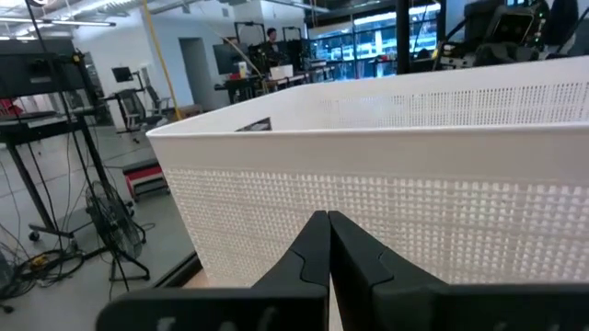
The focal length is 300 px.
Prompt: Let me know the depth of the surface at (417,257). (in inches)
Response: 6.2

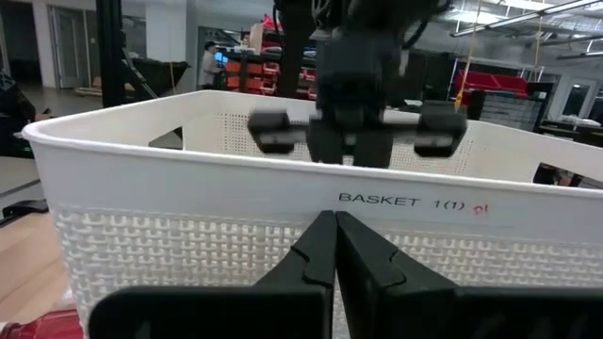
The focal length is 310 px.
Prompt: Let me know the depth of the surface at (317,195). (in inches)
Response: 4.2

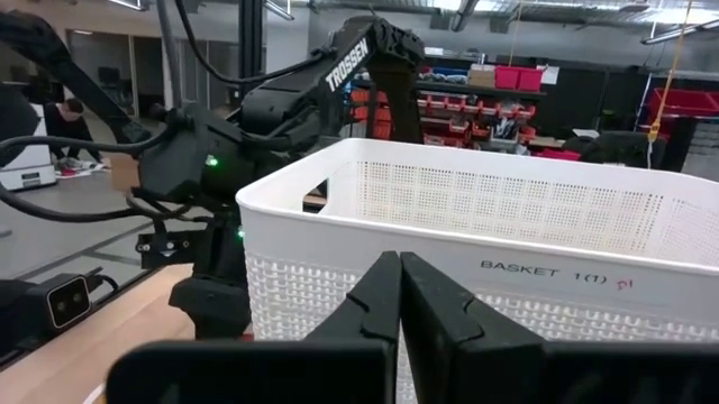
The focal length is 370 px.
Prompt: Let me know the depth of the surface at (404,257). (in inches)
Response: 3.8

